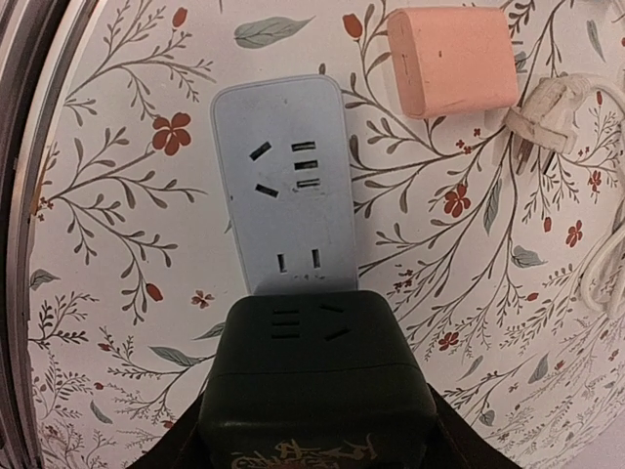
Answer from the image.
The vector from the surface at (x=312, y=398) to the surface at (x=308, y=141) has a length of 7.7 centimeters.
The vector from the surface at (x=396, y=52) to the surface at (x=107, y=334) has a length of 20.6 centimeters.
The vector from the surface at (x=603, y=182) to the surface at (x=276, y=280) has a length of 20.1 centimeters.
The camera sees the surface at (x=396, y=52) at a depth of 11.3 centimeters.
